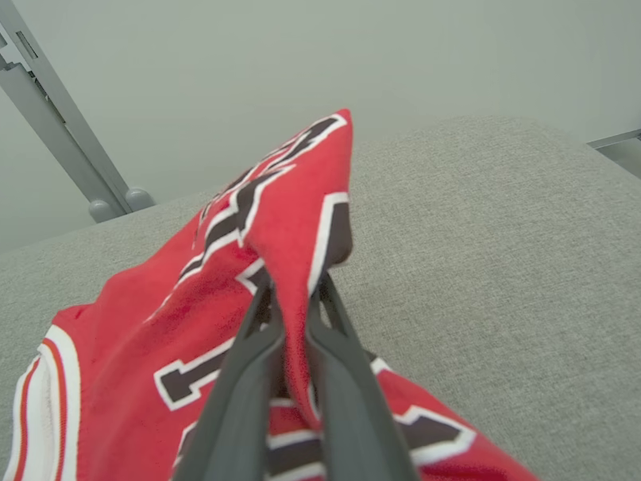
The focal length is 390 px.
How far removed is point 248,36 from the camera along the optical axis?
1.778ft

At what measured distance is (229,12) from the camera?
0.52 metres

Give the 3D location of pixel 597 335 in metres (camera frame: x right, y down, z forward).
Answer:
(0.137, 0.047, 0.205)

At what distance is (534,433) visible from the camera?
0.578ft

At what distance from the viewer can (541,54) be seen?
66.1cm

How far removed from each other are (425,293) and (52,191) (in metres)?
0.65

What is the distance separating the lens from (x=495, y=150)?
33.9 centimetres

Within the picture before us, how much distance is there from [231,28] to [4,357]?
47.9cm

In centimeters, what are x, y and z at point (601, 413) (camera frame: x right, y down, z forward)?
(12.3, 7.6, 17.9)

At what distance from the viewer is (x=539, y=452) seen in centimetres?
17.1

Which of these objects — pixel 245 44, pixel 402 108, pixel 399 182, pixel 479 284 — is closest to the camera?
pixel 479 284

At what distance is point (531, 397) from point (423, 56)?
562 mm

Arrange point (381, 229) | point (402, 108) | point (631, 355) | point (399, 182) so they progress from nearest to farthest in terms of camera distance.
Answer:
point (631, 355)
point (381, 229)
point (399, 182)
point (402, 108)

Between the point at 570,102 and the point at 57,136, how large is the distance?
2.858 feet

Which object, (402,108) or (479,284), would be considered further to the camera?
(402,108)

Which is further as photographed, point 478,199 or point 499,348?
point 478,199

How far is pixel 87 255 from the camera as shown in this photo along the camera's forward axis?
318 mm

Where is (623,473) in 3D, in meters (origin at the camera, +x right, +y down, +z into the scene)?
(0.121, 0.093, 0.162)

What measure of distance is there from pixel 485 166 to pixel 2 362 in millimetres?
382

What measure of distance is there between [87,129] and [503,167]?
1.873 feet

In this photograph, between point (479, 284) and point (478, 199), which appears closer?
point (479, 284)

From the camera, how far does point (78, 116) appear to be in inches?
21.91

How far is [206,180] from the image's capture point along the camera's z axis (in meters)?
0.67
